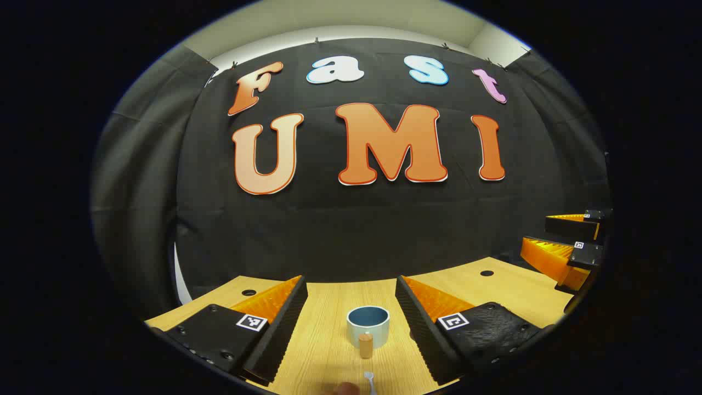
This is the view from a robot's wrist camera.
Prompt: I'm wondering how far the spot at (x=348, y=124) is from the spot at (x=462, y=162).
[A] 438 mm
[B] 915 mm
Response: A

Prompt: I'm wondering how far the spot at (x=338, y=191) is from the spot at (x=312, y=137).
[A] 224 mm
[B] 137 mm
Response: A

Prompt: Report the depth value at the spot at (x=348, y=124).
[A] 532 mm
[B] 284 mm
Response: A

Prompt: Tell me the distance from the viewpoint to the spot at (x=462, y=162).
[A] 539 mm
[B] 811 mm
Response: A

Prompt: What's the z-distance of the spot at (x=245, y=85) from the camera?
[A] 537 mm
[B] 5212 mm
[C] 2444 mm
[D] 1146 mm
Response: A

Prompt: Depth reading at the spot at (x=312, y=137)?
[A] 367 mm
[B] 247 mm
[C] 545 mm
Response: C

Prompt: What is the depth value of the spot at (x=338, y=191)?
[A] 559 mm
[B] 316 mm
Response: A

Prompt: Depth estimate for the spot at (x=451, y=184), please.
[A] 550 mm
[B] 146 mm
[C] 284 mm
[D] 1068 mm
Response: A

